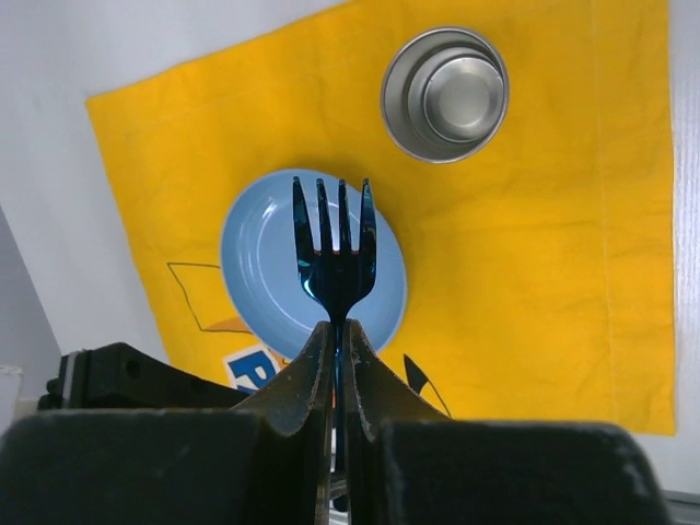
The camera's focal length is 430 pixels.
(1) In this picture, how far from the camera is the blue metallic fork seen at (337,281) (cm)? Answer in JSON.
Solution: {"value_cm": 13.7}
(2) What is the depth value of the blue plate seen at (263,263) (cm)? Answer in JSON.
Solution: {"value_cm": 45.1}
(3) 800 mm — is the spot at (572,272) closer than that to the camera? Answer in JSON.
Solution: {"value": true}
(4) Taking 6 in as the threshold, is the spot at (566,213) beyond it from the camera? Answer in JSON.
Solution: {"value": true}
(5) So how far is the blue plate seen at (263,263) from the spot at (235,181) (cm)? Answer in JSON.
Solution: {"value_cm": 8.9}
